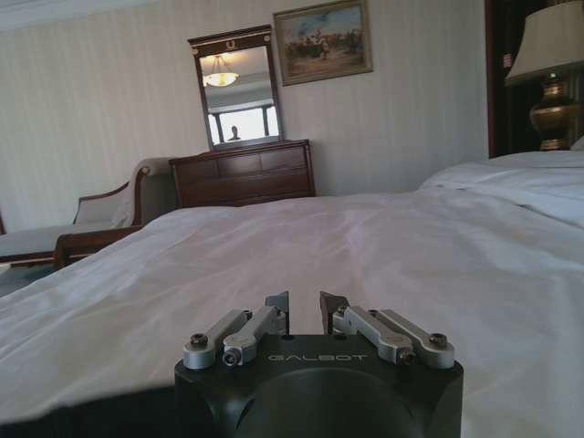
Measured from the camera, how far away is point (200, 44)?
10.029ft

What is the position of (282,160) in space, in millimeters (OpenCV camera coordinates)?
(-44, -480, 2813)

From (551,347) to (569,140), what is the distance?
203.9 cm

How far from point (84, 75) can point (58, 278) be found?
3.251m

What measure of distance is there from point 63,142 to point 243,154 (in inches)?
75.44

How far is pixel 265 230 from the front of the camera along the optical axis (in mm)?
849

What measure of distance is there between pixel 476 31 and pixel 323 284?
3.318m

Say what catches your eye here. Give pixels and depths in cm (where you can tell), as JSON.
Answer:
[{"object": "framed painting", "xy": [323, 41], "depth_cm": 303.7}, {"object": "flat duvet", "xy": [365, 246], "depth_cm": 60.6}, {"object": "mirror", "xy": [235, 86]}, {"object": "lamp", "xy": [551, 72], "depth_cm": 175.7}, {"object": "dark dresser", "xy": [241, 173], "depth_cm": 286.1}]

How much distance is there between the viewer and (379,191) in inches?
128.08

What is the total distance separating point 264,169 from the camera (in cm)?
284.0

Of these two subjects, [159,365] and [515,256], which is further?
[515,256]

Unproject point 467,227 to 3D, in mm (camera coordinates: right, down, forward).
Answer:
(313, 11, 620)

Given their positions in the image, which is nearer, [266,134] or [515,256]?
[515,256]

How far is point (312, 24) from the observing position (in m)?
3.016

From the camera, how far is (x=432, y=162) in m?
3.166

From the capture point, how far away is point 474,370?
0.290m

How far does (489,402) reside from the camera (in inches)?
10.01

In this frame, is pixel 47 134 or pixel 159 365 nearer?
pixel 159 365
